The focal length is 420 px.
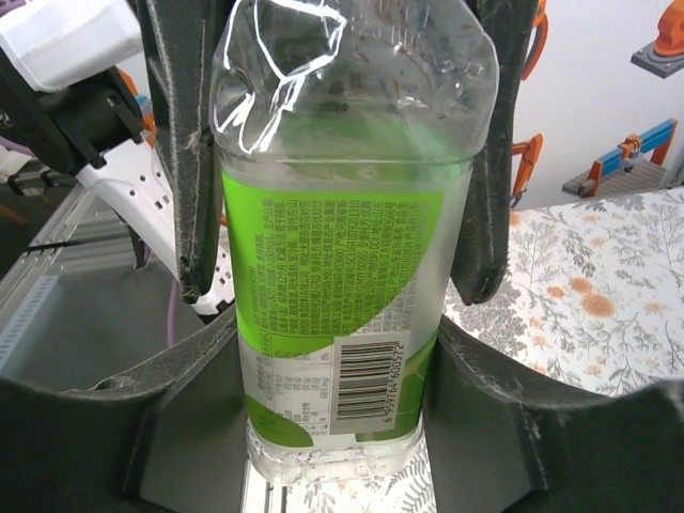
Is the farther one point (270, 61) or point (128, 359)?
point (128, 359)

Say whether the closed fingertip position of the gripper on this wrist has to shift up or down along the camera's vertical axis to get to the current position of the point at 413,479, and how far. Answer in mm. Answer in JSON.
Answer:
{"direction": "down", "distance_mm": 223}

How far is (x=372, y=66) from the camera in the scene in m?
0.075

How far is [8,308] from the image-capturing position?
759 mm

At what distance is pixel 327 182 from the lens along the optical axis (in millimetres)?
78

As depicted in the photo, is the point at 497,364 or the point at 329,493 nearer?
the point at 497,364

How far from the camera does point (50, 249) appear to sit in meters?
0.881

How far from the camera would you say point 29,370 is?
64.3 cm

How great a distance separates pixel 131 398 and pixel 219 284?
437 millimetres

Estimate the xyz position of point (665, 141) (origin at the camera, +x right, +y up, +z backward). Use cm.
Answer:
(57.7, 20.4, -74.8)

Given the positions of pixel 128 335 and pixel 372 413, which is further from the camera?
pixel 128 335

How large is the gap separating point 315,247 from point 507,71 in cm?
5.4

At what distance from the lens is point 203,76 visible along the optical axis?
0.079 meters

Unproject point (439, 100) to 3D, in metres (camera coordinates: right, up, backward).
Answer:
(0.018, 0.028, -0.077)

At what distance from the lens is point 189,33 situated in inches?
3.12

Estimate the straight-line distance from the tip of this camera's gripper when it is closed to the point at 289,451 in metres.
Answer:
0.051

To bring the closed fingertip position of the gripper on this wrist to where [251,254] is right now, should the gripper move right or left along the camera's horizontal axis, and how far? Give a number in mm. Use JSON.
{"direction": "left", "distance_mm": 17}

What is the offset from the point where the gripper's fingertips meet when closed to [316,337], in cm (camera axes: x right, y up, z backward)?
(-0.4, 0.0, 5.4)

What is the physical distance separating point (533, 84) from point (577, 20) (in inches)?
3.89

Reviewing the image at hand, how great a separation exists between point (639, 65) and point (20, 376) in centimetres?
107.3

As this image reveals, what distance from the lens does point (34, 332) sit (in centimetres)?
70.3

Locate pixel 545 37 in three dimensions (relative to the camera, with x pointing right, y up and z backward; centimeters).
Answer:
(29.8, 32.1, -61.7)

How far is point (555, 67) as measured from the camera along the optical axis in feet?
2.123

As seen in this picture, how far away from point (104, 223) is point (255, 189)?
991 millimetres

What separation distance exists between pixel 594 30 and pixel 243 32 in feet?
2.374

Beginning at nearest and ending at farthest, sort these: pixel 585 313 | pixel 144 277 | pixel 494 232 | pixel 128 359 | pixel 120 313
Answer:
pixel 494 232 → pixel 585 313 → pixel 128 359 → pixel 120 313 → pixel 144 277

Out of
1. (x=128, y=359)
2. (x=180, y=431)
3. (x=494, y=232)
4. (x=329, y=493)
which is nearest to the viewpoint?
(x=180, y=431)
